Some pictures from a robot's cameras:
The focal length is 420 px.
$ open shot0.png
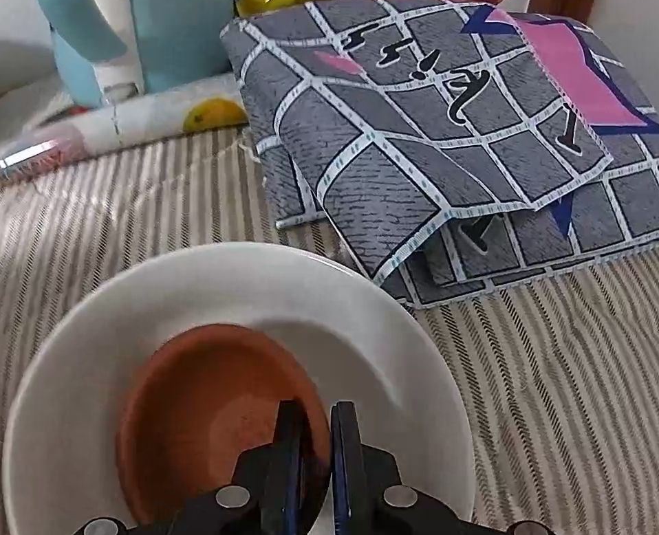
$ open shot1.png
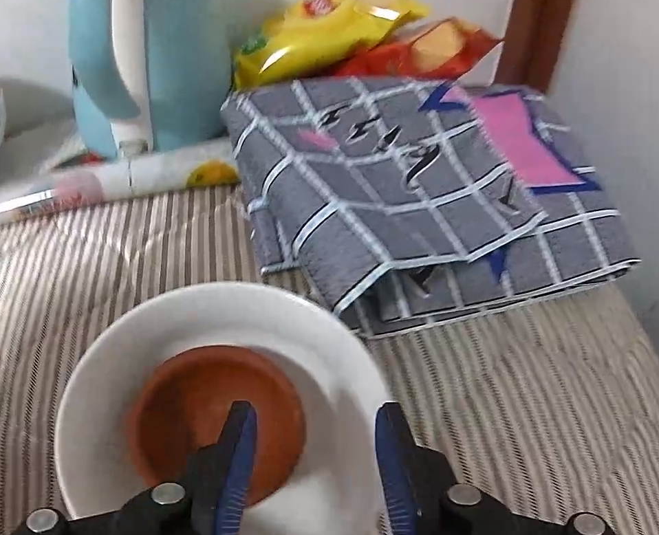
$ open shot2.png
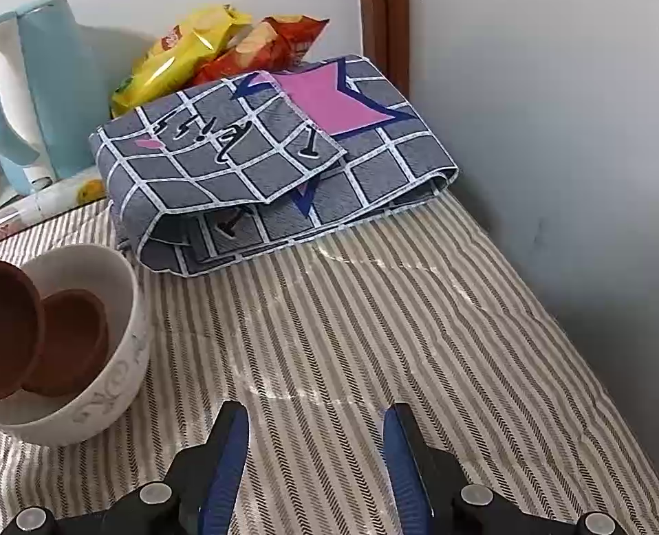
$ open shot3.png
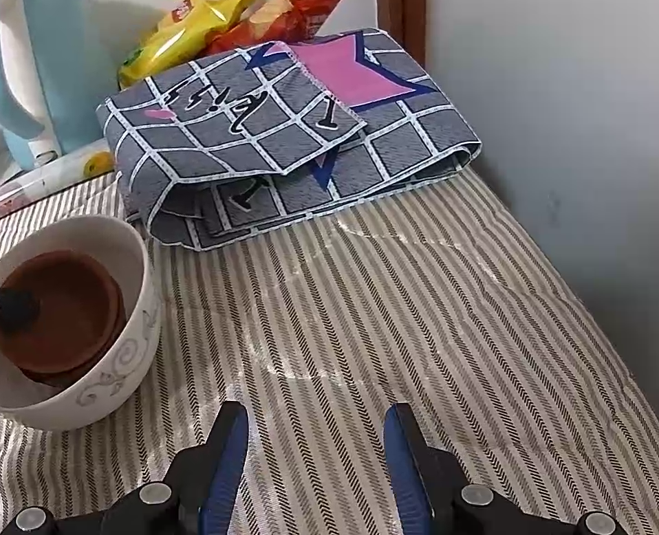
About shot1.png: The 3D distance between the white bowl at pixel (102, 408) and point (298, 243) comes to 4.7 inches.
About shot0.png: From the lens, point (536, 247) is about 7.7 inches away.
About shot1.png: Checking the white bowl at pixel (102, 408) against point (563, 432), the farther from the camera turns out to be point (563, 432).
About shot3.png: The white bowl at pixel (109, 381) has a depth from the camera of 6.2 inches.
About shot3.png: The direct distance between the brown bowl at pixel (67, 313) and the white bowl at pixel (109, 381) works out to 2.3 inches.
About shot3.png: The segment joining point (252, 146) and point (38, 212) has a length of 8.7 inches.
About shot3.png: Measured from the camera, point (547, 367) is 8.0 inches away.
